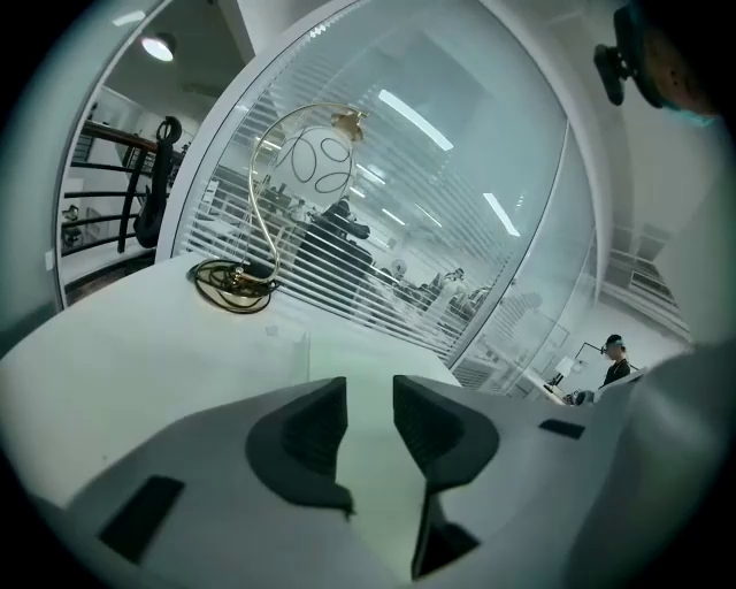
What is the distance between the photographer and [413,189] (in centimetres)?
41.0

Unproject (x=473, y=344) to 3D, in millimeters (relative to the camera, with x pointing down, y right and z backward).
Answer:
(220, 457, -674)

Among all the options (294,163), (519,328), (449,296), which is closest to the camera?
(294,163)

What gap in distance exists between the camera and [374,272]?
0.464 m

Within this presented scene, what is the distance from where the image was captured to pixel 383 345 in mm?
438

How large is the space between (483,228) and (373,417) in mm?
626

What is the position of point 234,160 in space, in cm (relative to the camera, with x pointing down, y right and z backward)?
(-29.9, -29.9, -27.1)

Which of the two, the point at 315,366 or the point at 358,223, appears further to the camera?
the point at 358,223

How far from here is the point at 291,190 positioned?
0.714ft

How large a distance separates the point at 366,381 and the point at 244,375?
0.187 meters

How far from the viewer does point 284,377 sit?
0.197 metres

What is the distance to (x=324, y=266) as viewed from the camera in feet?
1.369

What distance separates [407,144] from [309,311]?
1.587ft

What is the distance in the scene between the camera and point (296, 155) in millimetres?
185

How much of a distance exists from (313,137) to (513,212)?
71.1 centimetres

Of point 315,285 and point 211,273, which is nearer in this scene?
point 211,273

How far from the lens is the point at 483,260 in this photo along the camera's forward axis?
1.831 feet

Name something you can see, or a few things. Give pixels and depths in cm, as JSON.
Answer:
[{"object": "sheet", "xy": [358, 353], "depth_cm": 34.2}]
